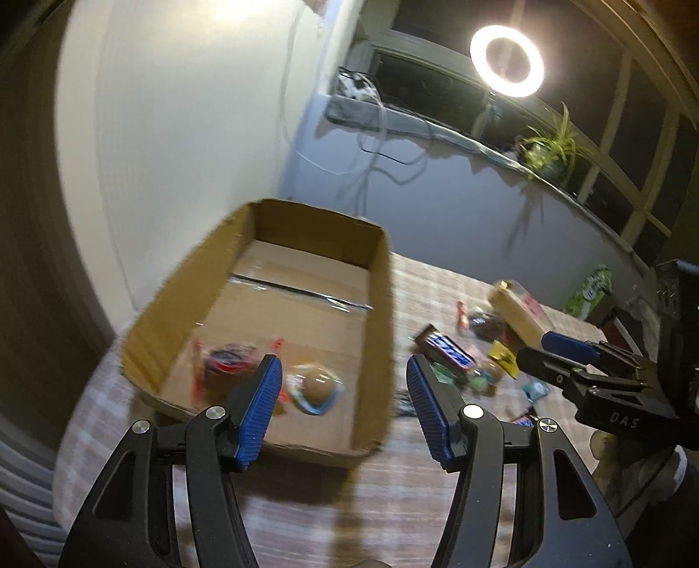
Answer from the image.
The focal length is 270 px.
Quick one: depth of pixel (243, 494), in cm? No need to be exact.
13 cm
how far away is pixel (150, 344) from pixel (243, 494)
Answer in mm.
126 mm
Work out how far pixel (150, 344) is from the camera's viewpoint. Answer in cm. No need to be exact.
16 cm
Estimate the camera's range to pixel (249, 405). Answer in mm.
79 mm
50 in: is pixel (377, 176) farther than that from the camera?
no
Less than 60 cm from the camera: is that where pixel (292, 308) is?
yes
